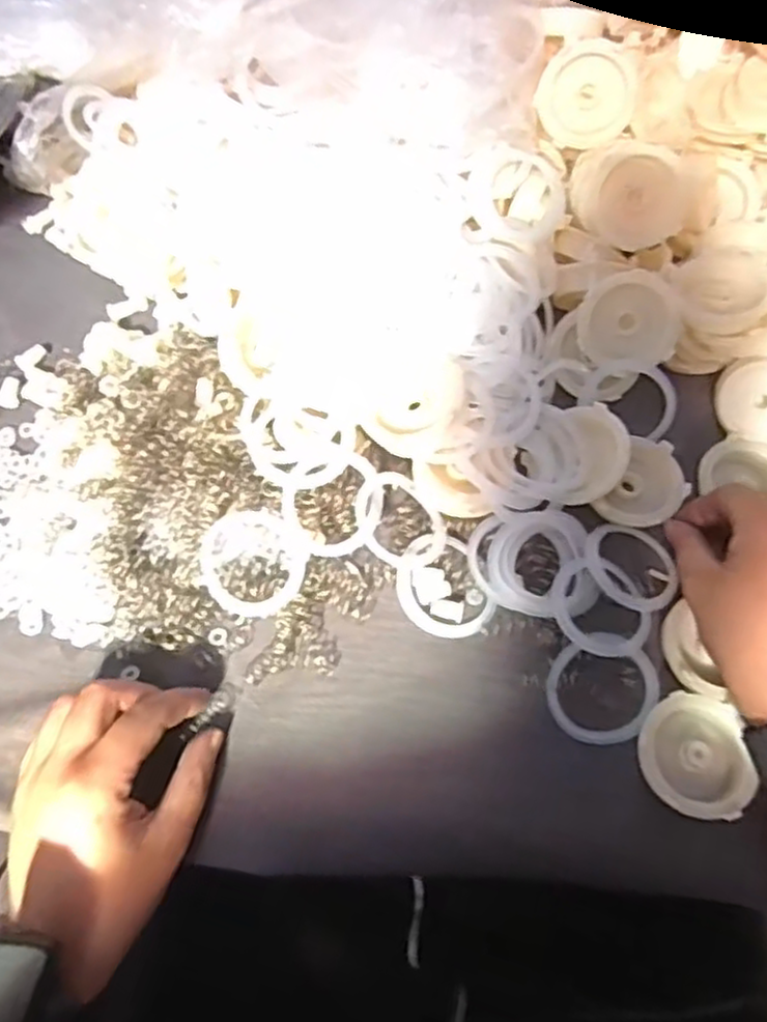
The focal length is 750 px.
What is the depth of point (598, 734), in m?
0.356
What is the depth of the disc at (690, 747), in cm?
35.0
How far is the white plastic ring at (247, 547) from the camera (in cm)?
38.0
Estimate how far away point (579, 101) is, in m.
0.420
